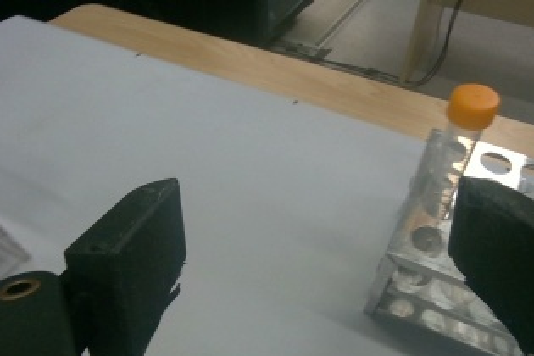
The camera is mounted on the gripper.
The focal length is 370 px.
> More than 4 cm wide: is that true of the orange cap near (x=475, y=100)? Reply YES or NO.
NO
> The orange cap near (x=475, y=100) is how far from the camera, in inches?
Close to 6.3 in.
